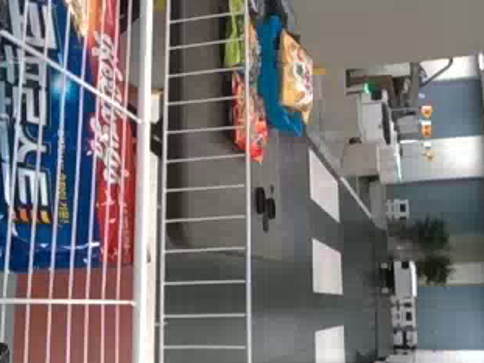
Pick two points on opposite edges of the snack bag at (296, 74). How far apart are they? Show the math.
Physical size ≈ 18.7 cm
Opposite edges: (295, 39), (298, 110)
Size in pixels = √((298 - 295)² + (110 - 39)²) = 71 px
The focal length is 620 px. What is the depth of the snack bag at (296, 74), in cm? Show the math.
Distance = focal length · physical size / size in pixels = 620 · 18.7 / 71 = 163.3 cm
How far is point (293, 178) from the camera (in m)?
5.44
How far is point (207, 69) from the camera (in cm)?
126.4
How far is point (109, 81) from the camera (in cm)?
52.4
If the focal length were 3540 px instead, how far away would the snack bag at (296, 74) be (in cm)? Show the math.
Distance = focal length · physical size / size in pixels = 3540 · 18.7 / 71 = 932.4 cm
